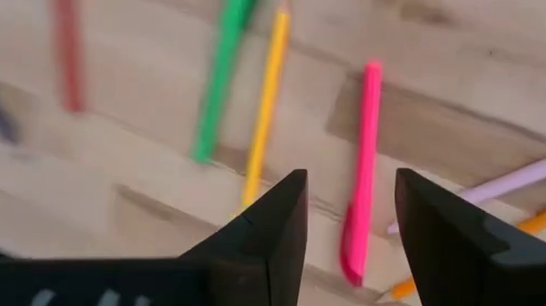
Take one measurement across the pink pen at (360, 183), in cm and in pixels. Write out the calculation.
Actual size ≈ 13.6 cm
Edge pixels: (350, 281), (374, 62)
Size in pixels = √((374 - 350)² + (281 - 62)²) = 220 px
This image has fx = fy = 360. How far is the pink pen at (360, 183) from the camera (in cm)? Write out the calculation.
Distance = focal length · actual size / size in pixels = 360 · 13.6 / 220 = 22.3 cm
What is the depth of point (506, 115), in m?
0.20
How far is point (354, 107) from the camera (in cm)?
20.7
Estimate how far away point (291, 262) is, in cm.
7.7
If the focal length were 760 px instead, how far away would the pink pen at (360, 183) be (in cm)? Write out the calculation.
Distance = focal length · actual size / size in pixels = 760 · 13.6 / 220 = 47.0 cm
